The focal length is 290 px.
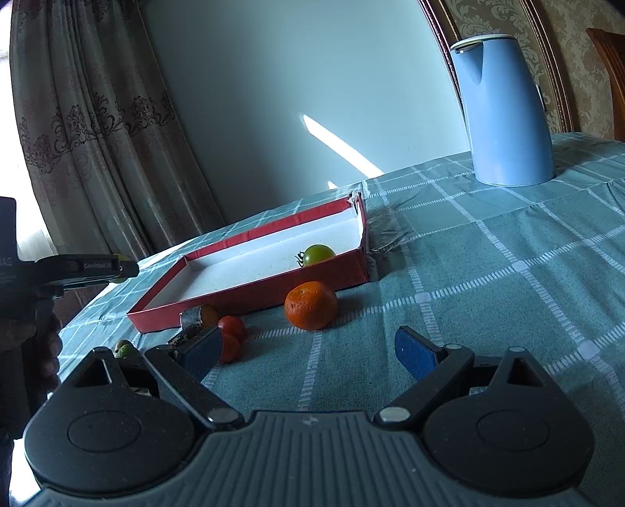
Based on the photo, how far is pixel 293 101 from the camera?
1.053 meters

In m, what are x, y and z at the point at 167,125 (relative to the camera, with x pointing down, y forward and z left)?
(-0.681, 1.229, 0.713)

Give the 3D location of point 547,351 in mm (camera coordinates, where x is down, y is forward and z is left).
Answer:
(53, 124, -140)

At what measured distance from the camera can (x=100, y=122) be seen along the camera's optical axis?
0.882m

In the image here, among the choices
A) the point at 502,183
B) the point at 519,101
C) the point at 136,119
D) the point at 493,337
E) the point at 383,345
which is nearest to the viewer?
the point at 493,337

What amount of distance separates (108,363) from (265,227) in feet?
1.294

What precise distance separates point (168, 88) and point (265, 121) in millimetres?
609

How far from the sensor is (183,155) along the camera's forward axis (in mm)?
1305

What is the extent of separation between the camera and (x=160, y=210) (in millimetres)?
1125

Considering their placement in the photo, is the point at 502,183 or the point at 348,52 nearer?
the point at 502,183

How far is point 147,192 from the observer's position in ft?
3.467

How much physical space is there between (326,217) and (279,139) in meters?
0.869

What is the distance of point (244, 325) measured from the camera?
0.262m

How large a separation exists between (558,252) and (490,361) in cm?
18.8

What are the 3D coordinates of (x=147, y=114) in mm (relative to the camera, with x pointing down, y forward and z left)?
(-687, 1093, 763)

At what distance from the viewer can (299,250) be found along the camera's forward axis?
0.398 m

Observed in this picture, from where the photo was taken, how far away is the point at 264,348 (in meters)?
0.240

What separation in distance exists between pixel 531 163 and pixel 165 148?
139.8 centimetres

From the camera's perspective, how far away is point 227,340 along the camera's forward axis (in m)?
0.234

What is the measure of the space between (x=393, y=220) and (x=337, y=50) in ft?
2.922

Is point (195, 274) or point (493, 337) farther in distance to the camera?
point (195, 274)

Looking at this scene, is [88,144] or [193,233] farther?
[193,233]

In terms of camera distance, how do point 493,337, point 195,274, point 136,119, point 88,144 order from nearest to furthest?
1. point 493,337
2. point 195,274
3. point 88,144
4. point 136,119
